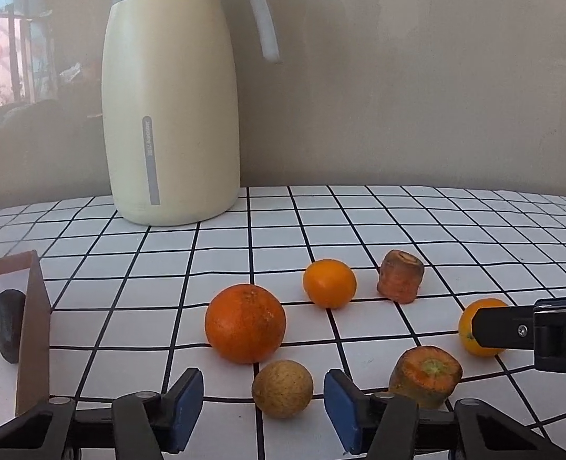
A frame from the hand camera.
Question: distance from camera to the spot at pixel 451,228 in inches?
Answer: 14.4

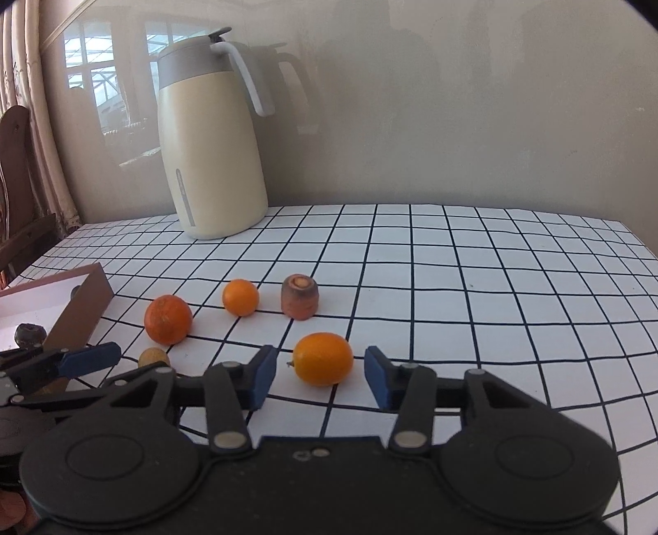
Question: distance from camera to the spot at pixel 311,298 in inches?
Answer: 9.3

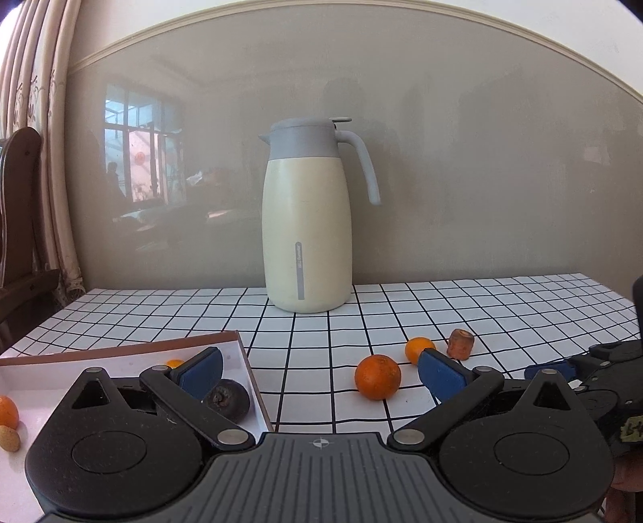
Question: distance from camera to the spot at pixel 248,62 in inches?
Answer: 17.1

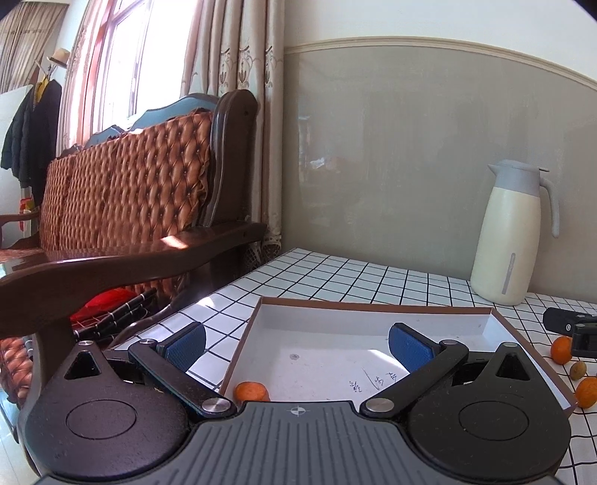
Question: distance from camera to the spot at pixel 257,449 in inches?
Answer: 1.8

